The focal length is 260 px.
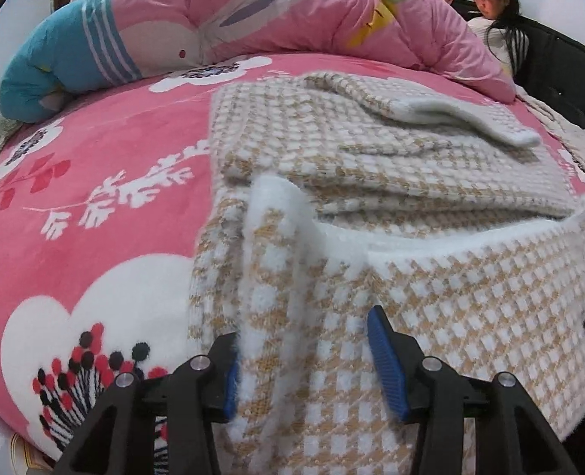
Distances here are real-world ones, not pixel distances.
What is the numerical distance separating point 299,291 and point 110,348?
10.7 centimetres

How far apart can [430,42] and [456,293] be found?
72.7cm

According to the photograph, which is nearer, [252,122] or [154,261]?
[154,261]

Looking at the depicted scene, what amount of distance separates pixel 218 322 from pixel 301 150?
0.111 m

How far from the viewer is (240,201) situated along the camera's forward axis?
0.432 feet

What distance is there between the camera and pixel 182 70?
0.479 m

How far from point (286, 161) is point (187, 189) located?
0.081 m

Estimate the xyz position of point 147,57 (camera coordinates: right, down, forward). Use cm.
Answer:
(-32.8, -40.1, 42.0)

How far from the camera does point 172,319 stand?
0.120 m

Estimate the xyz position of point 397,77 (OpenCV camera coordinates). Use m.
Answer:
(0.203, -0.326, 0.431)

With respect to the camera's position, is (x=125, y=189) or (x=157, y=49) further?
(x=157, y=49)

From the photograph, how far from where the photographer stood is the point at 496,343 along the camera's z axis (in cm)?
9.4

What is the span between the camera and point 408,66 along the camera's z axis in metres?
0.543

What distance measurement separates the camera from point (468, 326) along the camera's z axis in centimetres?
10.3

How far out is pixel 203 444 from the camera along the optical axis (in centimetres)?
4.7

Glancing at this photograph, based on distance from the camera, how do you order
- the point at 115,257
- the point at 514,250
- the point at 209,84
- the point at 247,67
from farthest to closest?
the point at 247,67 → the point at 209,84 → the point at 115,257 → the point at 514,250

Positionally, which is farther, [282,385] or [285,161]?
[285,161]

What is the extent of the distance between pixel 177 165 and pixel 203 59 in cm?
48.4

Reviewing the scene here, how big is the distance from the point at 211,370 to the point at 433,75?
75.3 cm

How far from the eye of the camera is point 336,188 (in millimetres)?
153

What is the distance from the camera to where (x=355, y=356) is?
10.3 centimetres

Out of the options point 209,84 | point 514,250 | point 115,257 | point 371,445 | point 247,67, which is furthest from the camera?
point 247,67

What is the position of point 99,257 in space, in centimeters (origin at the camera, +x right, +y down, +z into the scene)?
(-13.0, 1.1, 14.2)
